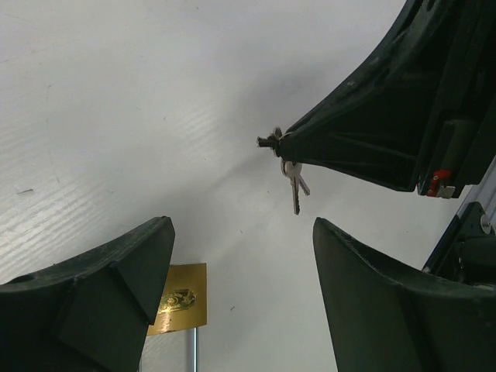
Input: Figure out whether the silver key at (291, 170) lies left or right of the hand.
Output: Right
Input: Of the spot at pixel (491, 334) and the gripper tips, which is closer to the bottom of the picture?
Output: The spot at pixel (491, 334)
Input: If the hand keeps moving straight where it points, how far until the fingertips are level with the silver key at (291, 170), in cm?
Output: 5.7 cm
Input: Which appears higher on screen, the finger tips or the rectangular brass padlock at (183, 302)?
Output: The finger tips
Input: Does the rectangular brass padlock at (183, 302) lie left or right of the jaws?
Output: Left
